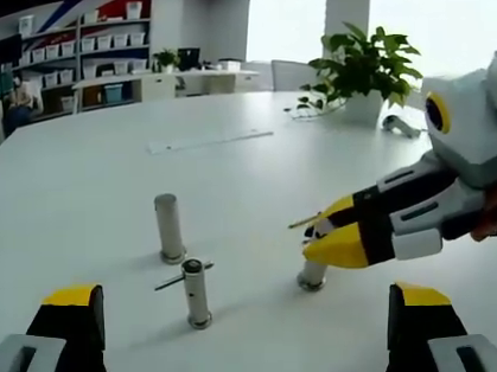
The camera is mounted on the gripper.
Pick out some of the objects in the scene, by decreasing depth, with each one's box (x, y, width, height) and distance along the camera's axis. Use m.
- white storage bin: [114, 60, 15, 16], 4.016 m
- white storage bin: [129, 32, 17, 14], 3.914 m
- white storage bin: [113, 33, 16, 16], 3.758 m
- white storage bin: [126, 1, 16, 19], 3.656 m
- white storage bin: [97, 36, 14, 15], 3.631 m
- white storage bin: [59, 69, 15, 16], 3.559 m
- white storage bin: [81, 37, 14, 15], 3.506 m
- white storage bin: [60, 40, 15, 17], 3.372 m
- green potted plant: [154, 49, 26, 24], 2.821 m
- white cabinet: [140, 75, 37, 27], 2.496 m
- gray office chair: [272, 60, 46, 31], 1.578 m
- green potted plant: [297, 23, 125, 103], 0.693 m
- silver metal cylinder: [154, 193, 32, 71], 0.216 m
- silver metal cylinder: [297, 261, 30, 30], 0.192 m
- silver metal cylinder: [181, 258, 31, 71], 0.156 m

